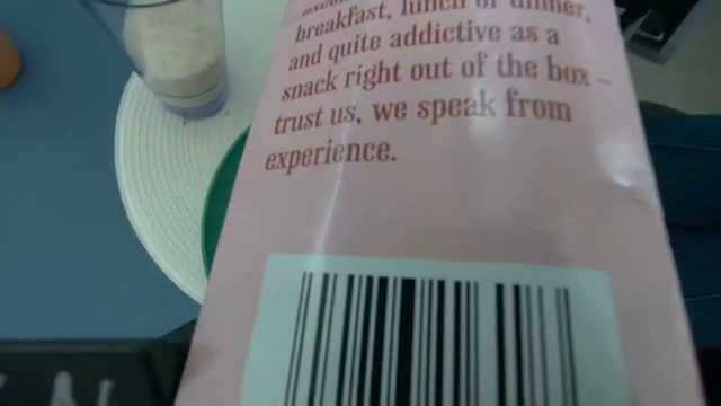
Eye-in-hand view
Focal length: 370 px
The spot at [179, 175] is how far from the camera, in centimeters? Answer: The camera is 34 centimeters from the spot at [179, 175].
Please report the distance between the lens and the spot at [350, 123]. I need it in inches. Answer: Estimated at 3 inches.
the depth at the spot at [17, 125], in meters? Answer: Close to 0.32 meters.
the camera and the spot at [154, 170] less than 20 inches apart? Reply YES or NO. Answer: YES
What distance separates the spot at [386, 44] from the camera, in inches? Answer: Close to 3 inches.
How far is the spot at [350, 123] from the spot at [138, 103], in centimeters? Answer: Roughly 35 centimeters.
